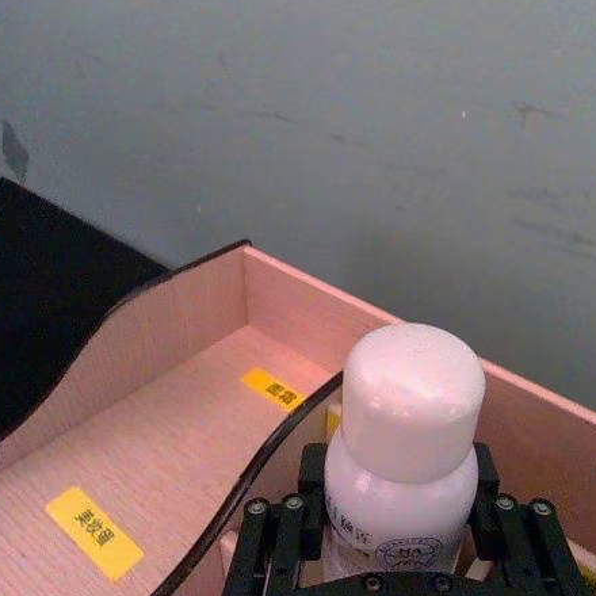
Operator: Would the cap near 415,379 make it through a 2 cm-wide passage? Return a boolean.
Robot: False
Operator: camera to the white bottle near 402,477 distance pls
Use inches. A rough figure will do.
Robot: Approximately 5 in.
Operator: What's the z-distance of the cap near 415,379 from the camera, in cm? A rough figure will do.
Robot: Approximately 12 cm.
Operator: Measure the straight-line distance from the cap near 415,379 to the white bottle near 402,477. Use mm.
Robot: Approximately 25 mm.
